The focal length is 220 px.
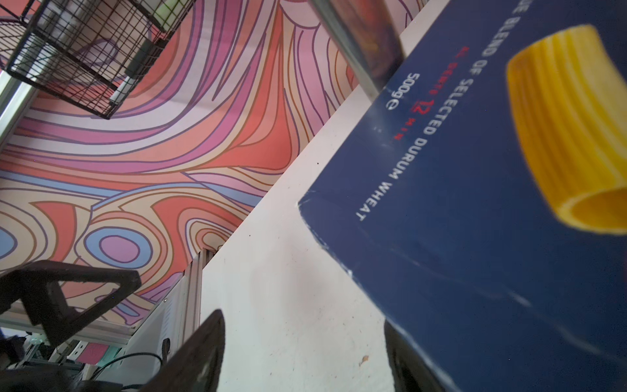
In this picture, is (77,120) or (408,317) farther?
(77,120)

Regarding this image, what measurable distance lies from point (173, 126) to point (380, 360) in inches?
17.96

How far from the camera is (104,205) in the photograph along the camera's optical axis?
0.428 metres

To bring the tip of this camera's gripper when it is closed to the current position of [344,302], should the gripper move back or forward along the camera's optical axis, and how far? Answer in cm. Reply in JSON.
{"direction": "forward", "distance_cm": 12.3}

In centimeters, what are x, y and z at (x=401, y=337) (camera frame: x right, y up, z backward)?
(3.2, -4.2, -6.9)

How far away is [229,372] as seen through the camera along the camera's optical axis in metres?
0.276

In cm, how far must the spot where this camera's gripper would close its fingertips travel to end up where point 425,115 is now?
9.9

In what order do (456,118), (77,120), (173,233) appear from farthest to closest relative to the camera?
(173,233) → (77,120) → (456,118)

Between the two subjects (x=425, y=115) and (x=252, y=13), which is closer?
(x=425, y=115)

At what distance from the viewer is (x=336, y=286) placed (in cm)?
23.2

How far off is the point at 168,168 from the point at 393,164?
0.463 m

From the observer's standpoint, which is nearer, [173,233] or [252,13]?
[252,13]

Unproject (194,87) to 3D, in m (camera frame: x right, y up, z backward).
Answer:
(-0.193, 0.183, -0.398)

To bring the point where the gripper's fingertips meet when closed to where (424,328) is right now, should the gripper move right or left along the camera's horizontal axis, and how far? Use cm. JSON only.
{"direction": "right", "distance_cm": 3.8}

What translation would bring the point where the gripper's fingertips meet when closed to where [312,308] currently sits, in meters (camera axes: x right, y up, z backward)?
(0.014, -0.065, -0.145)

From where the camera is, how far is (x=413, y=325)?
0.067m

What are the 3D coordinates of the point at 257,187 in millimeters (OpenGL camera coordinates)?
(-102, 16, -518)

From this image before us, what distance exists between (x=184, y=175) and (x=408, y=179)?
46.5 cm

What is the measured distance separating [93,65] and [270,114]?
281 mm

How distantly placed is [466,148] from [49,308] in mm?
299

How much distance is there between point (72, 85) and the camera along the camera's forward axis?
329 millimetres

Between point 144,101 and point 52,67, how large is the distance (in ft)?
0.355

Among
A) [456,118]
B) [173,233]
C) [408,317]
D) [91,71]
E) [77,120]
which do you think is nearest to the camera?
[408,317]

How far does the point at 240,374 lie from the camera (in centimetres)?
26.2

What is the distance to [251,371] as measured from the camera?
0.253 metres

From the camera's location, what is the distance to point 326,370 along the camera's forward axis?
0.197 meters

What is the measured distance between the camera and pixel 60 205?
0.403m
